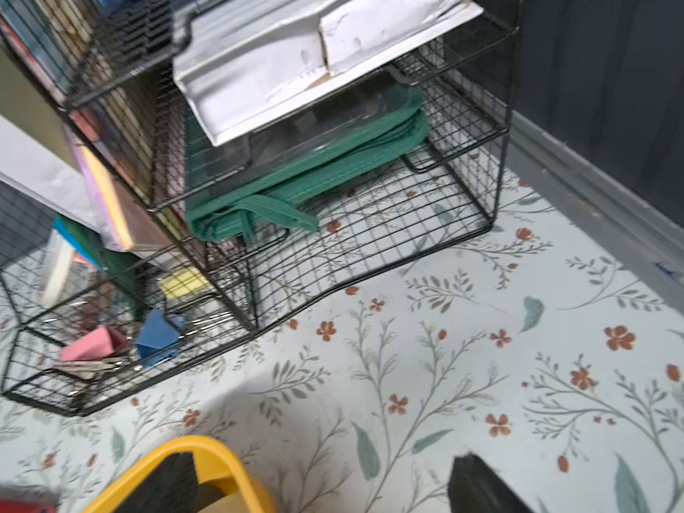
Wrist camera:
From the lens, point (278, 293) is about 330 mm away.
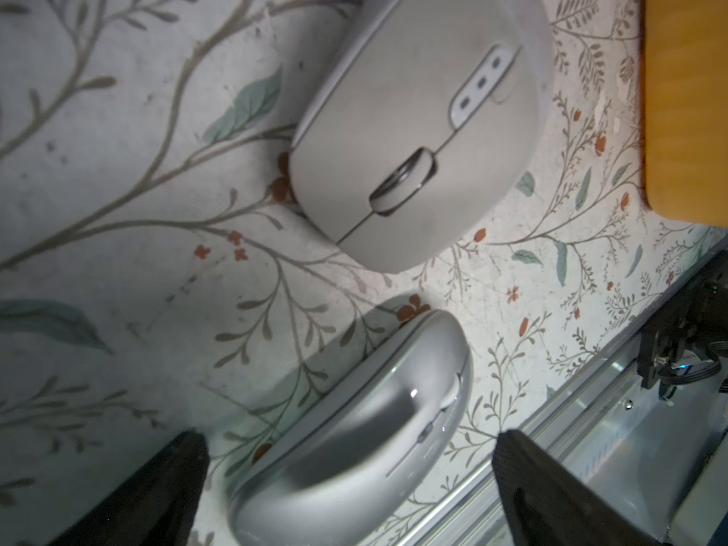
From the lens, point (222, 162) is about 81 mm away.
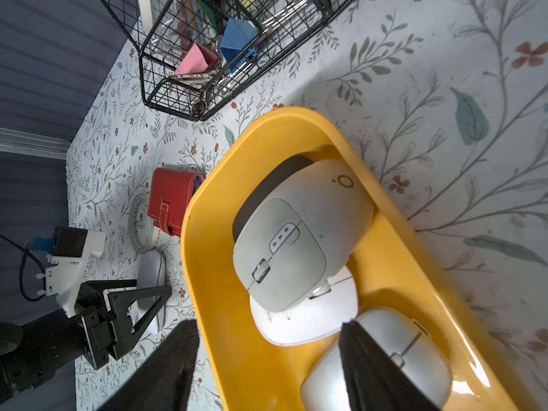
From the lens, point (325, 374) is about 158 mm away.
